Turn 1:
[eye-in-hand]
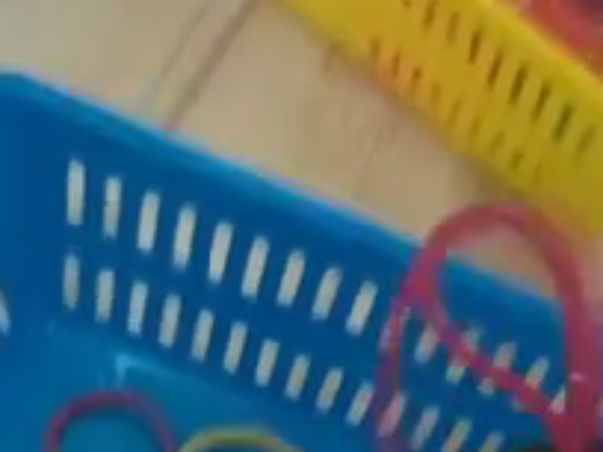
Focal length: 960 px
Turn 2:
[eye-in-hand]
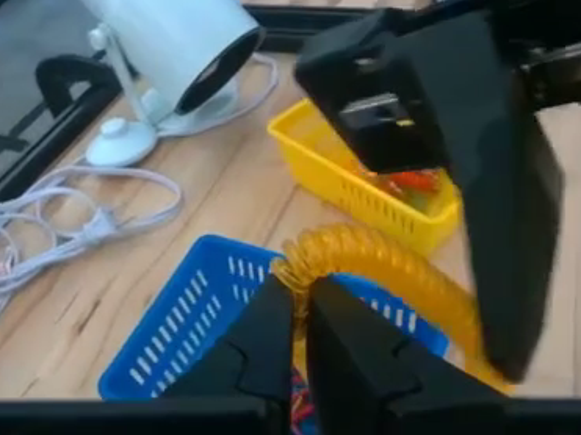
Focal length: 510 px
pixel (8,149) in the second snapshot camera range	201.3 centimeters
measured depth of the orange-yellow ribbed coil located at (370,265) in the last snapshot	9.7 centimeters
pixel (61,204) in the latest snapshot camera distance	43.5 centimeters
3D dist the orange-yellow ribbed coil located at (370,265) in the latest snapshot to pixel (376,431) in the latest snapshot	3.9 centimeters
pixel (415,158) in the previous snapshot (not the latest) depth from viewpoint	26.1 centimeters
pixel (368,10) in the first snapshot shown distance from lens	25.4 centimeters
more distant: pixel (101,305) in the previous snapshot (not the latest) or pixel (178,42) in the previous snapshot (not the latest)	pixel (178,42) in the previous snapshot (not the latest)
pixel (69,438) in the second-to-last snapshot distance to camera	19.9 centimeters
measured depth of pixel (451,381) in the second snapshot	6.4 centimeters
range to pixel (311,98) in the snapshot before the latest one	26.9 centimeters
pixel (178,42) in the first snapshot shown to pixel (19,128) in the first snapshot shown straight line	9.8 centimeters
